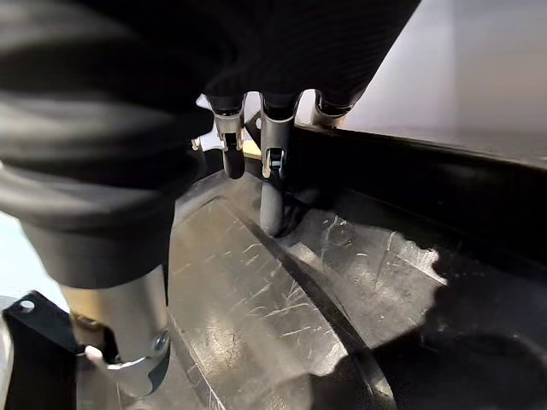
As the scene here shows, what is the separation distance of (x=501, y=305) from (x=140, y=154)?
0.480 ft

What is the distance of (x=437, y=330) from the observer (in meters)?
0.116

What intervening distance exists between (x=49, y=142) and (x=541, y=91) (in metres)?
0.216

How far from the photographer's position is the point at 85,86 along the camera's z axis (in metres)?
0.043

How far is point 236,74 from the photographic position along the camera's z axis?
7.1 cm

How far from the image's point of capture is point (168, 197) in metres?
0.061

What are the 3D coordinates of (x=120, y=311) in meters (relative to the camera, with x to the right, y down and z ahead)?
(-0.036, 0.024, 0.070)

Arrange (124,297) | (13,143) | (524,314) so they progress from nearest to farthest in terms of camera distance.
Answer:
(13,143) → (124,297) → (524,314)

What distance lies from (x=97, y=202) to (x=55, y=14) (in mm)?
29

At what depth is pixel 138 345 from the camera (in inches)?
3.06

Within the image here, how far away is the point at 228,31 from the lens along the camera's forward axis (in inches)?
2.03

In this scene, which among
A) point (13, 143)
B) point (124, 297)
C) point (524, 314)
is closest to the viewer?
point (13, 143)

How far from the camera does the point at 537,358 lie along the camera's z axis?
9.8 cm

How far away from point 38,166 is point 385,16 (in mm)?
77

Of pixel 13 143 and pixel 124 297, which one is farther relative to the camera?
pixel 124 297

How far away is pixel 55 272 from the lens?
0.197ft

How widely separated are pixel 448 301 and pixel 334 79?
108 mm

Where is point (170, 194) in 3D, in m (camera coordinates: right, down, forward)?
(-0.020, -0.005, 0.061)

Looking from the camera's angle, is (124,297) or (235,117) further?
(235,117)

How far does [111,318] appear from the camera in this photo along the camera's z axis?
0.070 meters

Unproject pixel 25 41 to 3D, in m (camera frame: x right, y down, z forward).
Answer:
(-0.033, -0.025, 0.037)

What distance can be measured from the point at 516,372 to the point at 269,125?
0.142 m

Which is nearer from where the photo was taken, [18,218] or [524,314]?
[18,218]
